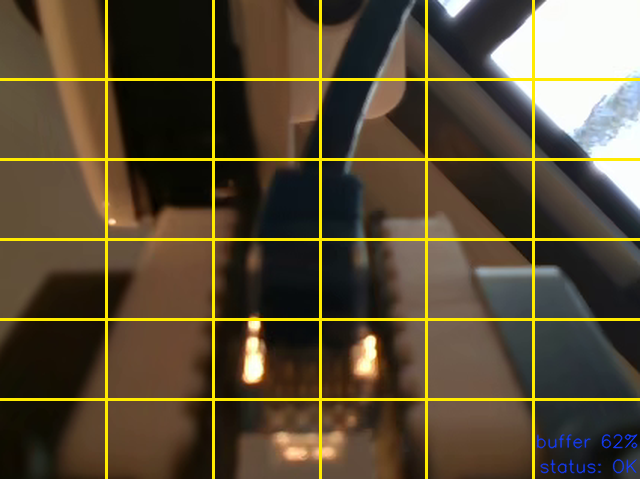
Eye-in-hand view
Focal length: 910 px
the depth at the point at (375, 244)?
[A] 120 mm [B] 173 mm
[A]

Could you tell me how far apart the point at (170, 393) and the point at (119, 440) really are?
8 mm.

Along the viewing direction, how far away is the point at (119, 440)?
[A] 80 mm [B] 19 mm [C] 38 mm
[A]

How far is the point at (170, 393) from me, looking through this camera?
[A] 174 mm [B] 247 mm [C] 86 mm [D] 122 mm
[C]

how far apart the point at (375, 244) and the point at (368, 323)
15 mm.

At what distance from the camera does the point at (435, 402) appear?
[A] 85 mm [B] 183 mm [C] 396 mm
[A]

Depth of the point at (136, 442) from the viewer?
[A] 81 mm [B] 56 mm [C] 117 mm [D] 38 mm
[A]

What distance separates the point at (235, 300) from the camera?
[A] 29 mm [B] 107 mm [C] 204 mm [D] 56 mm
[B]

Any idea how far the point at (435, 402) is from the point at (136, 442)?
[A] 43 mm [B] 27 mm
[B]

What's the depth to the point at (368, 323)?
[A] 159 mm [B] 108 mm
[B]

